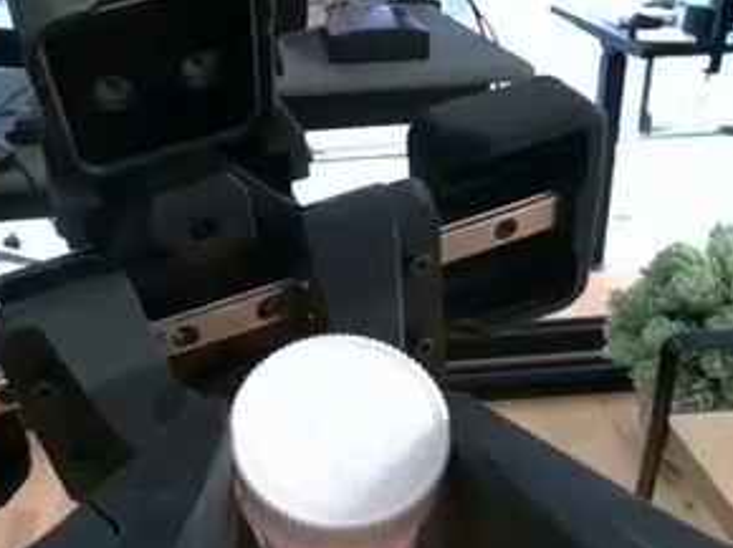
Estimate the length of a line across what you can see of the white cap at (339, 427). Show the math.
True size ≈ 2.5 cm
Opposite edges: (339, 337), (339, 539)
Size in pixels = 539 − 337 = 202 px
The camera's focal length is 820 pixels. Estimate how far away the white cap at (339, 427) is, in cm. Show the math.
Distance = focal length × true size ÷ size in pixels = 820 × 2.5 ÷ 202 = 10.1 cm
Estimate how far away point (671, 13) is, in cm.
218.1
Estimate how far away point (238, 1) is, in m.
0.152
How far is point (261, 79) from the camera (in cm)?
17.0
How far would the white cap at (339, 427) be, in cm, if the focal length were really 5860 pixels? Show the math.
Distance = focal length × true size ÷ size in pixels = 5860 × 2.5 ÷ 202 = 72.5 cm
